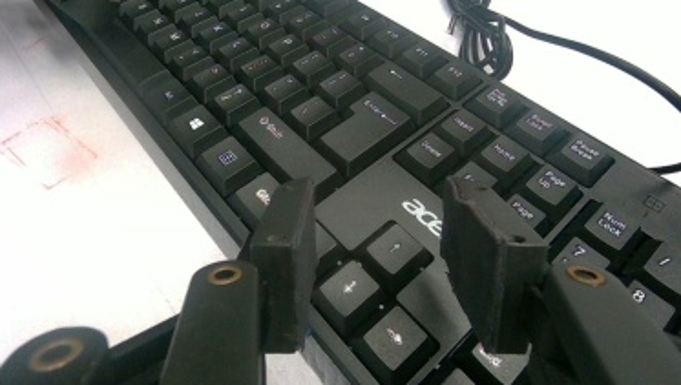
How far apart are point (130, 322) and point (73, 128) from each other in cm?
10.7

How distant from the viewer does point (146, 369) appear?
6.3 cm

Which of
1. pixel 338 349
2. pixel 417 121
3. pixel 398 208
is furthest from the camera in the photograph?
pixel 417 121

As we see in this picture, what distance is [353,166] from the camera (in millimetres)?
145

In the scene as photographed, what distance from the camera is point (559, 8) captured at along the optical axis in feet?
0.807

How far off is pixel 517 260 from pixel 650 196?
10.1 centimetres

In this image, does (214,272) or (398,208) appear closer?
(214,272)

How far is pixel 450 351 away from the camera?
0.362 ft

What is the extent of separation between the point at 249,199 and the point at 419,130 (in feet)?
0.230

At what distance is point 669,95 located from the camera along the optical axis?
0.417 feet

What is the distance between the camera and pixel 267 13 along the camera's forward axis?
0.673ft

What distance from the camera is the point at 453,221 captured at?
91 millimetres

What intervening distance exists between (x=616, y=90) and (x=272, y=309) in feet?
0.697

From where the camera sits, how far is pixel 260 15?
0.201 m

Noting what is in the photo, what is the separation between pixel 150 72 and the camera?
180mm

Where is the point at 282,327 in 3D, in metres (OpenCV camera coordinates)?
(-0.011, 0.025, 0.075)

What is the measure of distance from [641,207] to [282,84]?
0.141 metres

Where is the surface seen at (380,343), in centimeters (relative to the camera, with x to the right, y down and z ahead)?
(1.1, 4.1, 10.9)

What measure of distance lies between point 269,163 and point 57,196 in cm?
9.3

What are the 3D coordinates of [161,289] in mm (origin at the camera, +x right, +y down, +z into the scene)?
(-63, 34, 139)

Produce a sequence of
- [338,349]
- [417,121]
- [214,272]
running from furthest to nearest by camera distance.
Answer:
[417,121] > [338,349] > [214,272]

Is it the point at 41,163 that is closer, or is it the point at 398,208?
the point at 398,208

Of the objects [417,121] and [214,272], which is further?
[417,121]
